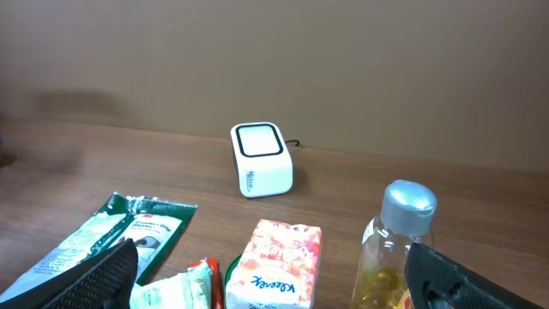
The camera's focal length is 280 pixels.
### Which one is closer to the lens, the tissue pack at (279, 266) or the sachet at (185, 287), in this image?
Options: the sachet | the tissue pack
the tissue pack

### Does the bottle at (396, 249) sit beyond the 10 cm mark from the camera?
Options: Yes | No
Yes

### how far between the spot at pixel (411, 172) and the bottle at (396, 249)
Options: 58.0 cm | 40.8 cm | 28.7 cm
40.8 cm

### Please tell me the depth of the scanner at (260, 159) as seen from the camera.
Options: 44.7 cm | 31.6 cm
44.7 cm

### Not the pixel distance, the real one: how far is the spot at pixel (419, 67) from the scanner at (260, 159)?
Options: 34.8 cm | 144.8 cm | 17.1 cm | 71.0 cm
34.8 cm

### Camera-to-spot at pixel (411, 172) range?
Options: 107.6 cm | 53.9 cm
53.9 cm

